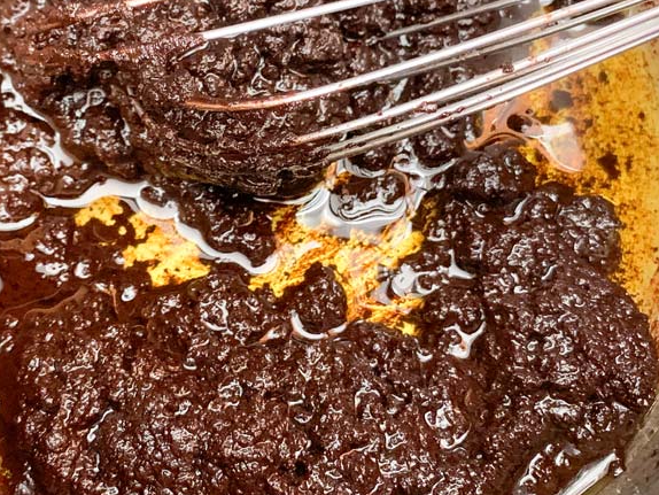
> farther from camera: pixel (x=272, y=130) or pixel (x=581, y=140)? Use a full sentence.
As for pixel (x=272, y=130) and pixel (x=581, y=140), the farther away is pixel (x=581, y=140).
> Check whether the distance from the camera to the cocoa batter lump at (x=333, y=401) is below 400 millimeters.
Yes
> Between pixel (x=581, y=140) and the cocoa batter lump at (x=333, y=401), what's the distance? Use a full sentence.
A string stretched from pixel (x=581, y=140) to the cocoa batter lump at (x=333, y=401) would measure 74 millimeters.
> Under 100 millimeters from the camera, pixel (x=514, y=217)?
No
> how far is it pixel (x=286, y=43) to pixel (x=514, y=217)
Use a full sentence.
The distance of pixel (x=286, y=43) from pixel (x=514, y=217) is about 53 millimeters.
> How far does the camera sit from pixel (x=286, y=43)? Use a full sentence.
Pixel (x=286, y=43) is at a depth of 204 millimeters.
